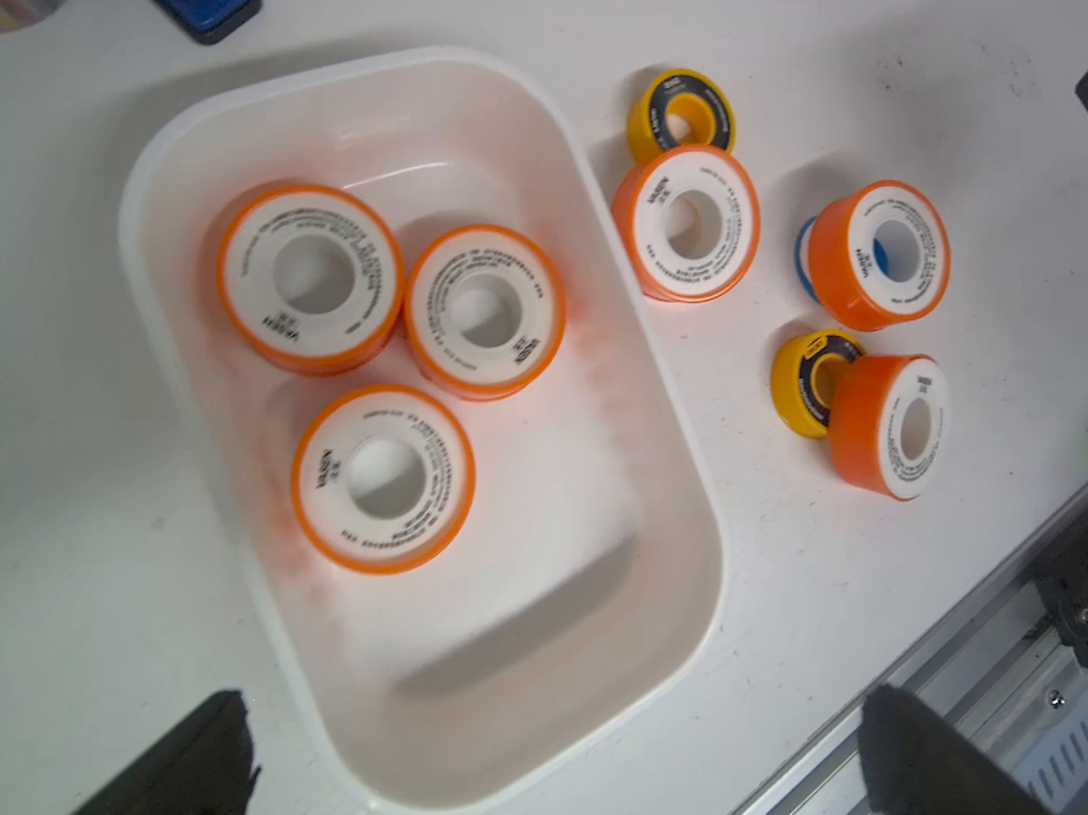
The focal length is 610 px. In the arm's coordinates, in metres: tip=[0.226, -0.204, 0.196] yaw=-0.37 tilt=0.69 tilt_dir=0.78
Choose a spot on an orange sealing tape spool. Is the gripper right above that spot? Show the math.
Orange sealing tape spool: pixel (309, 264)
Spot straight below the gripper: (444, 562)
Offset right in the image ≈ -0.059 m
Offset up in the image ≈ 0.117 m
Image right, in the arm's axes = (cos(yaw), sin(yaw)) = (cos(-0.37), sin(-0.37)) = (0.932, -0.362)
Image up, in the arm's axes = (-sin(yaw), cos(yaw)) = (0.362, 0.932)
Move = offset right * image right + offset up * image up = -0.059 * (0.932, -0.362) + 0.117 * (0.362, 0.932) = (-0.013, 0.130) m
Goal = tip + move = (0.226, -0.204) + (-0.013, 0.130) = (0.213, -0.074) m
Distance to move = sqrt((-0.013)^2 + 0.130^2) = 0.131 m
Lined up (within 0.02 m)? 0.131 >= 0.02, so no
